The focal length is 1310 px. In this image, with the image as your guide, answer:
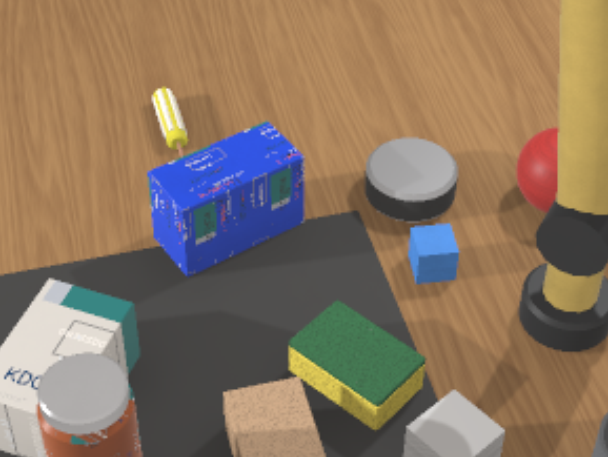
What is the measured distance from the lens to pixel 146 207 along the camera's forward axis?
3.965ft

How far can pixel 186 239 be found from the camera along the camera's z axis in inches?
43.83

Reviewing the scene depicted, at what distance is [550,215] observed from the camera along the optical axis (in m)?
1.01

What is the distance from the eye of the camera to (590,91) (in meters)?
0.92

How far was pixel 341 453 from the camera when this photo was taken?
3.336ft

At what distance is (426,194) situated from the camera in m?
1.17

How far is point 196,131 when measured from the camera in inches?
50.54

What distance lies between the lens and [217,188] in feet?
3.64

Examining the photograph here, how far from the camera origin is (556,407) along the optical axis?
1.05 metres

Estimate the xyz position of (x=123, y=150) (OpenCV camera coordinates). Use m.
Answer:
(-0.173, -0.075, 1.263)
